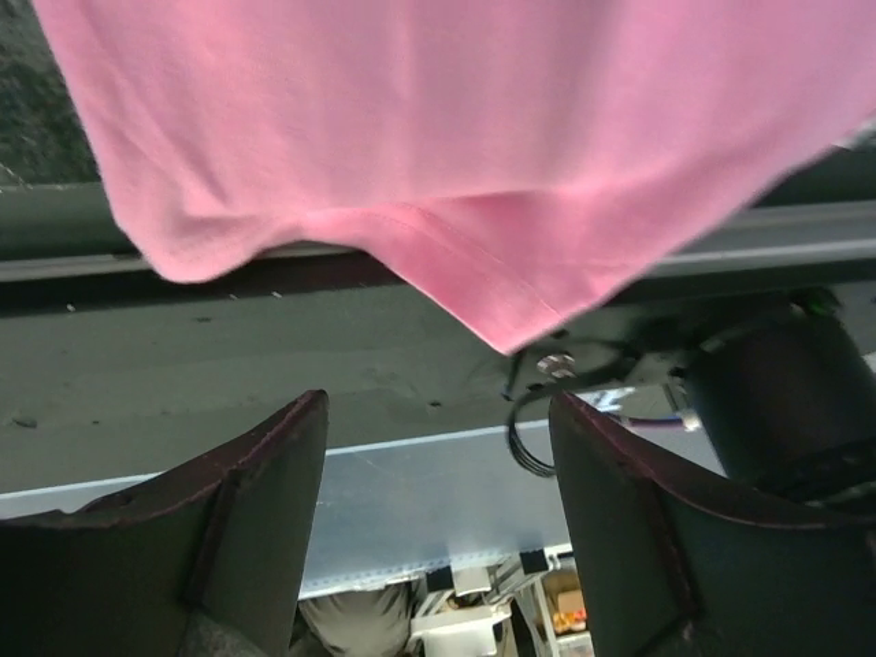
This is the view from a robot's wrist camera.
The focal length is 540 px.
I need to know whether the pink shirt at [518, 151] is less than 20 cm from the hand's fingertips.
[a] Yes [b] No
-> a
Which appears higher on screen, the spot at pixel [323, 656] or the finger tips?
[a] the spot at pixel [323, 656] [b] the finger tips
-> b
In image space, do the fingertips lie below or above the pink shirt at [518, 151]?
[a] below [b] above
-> a
